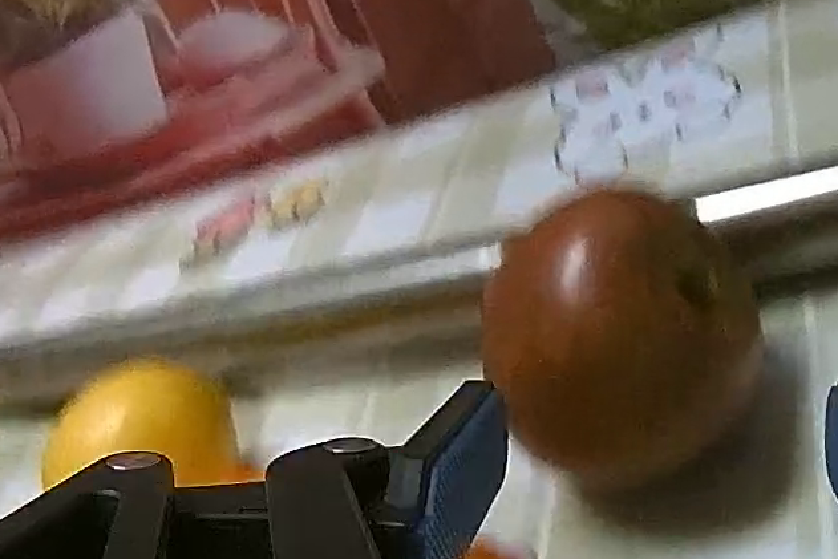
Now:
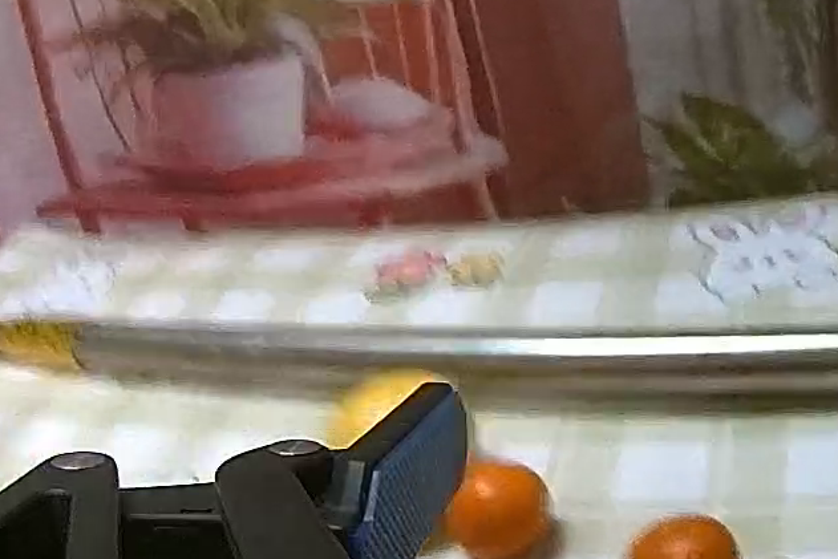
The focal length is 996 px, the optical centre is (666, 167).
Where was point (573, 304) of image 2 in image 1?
[398, 224]
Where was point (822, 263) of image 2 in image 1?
[714, 100]
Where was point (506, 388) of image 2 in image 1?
[289, 358]
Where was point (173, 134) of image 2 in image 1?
[36, 130]
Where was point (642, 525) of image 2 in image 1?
hidden
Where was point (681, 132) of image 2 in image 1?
out of view
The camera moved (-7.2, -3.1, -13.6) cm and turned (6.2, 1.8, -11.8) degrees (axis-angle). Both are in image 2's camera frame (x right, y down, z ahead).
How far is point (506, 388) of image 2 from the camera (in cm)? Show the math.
In image 1: (289, 358)
Lens distortion: too large to triangulate
Estimated depth ≈ 41.8 cm
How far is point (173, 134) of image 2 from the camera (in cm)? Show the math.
In image 1: (36, 130)
Lens distortion: too large to triangulate
Estimated depth ≈ 77.1 cm
